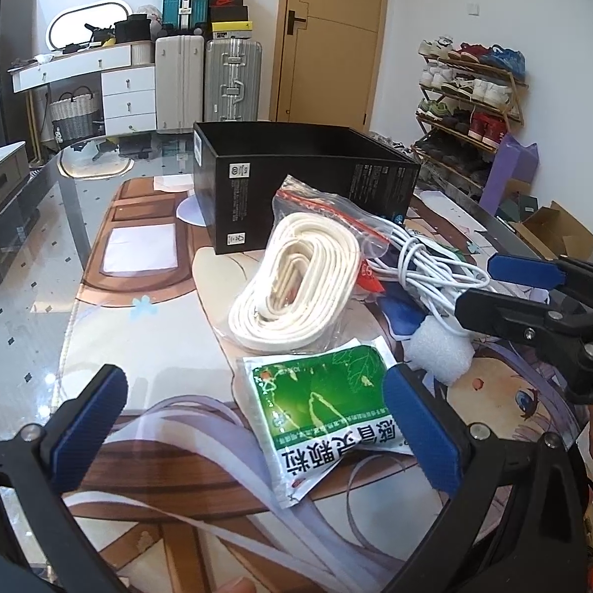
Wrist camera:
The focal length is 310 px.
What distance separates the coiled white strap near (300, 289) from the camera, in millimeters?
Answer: I'd say 156mm.
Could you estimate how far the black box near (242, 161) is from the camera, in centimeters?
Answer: I'd say 18.1cm.
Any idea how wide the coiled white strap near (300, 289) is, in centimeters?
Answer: The coiled white strap near (300, 289): about 4.8cm.
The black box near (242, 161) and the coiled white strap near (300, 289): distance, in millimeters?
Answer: Best guess: 88mm.
